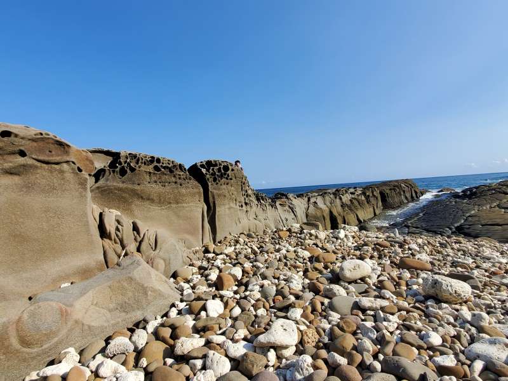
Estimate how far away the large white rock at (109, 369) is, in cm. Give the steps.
Opposite edges: (96, 372), (125, 368)
True size ≈ 25.0 cm
Size in pixels = √((125 - 96)² + (372 - 368)²) = 29 px
Focal length ≈ 260 px
Depth = focal length × true size / size in pixels = 260 × 25.0 / 29 = 224.1 cm
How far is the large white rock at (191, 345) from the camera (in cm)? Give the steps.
Opposite edges: (174, 343), (204, 343)
True size ≈ 27.8 cm
Size in pixels = 204 - 174 = 30 px
Depth = focal length × true size / size in pixels = 260 × 27.8 / 30 = 240.9 cm
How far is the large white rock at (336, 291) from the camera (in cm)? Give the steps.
Opposite edges: (323, 293), (345, 290)
True size ≈ 29.9 cm
Size in pixels = √((345 - 323)² + (293 - 290)²) = 22 px
Depth = focal length × true size / size in pixels = 260 × 29.9 / 22 = 353.4 cm
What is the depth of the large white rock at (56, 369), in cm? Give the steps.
Opposite edges: (38, 374), (73, 365)
True size ≈ 30.4 cm
Size in pixels = √((73 - 38)² + (374 - 365)²) = 36 px
Depth = focal length × true size / size in pixels = 260 × 30.4 / 36 = 219.6 cm
